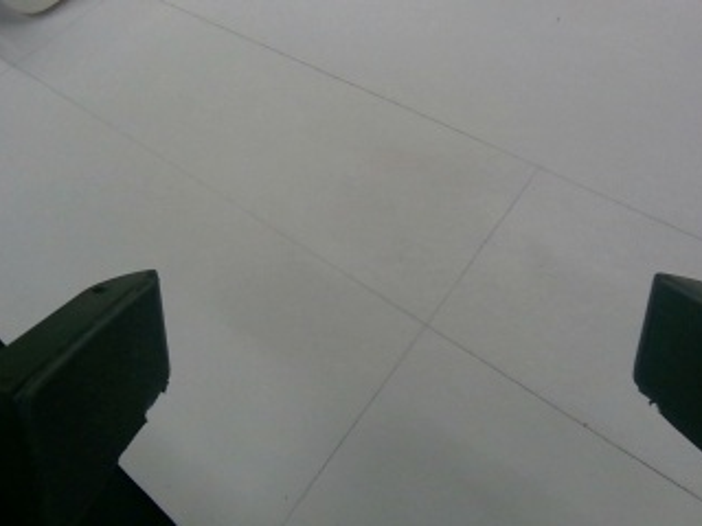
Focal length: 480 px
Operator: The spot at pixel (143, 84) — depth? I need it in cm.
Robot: Looks like 27.5 centimeters.
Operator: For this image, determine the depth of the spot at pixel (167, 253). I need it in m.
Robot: The camera is 0.218 meters from the spot at pixel (167, 253).
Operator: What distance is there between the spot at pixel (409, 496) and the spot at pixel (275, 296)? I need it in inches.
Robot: I'd say 3.6 inches.
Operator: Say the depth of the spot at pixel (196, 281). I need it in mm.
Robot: The camera is 209 millimeters from the spot at pixel (196, 281).
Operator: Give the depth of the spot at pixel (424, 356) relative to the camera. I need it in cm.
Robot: Roughly 18.1 centimeters from the viewpoint.
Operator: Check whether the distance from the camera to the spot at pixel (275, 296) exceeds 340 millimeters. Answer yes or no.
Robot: No
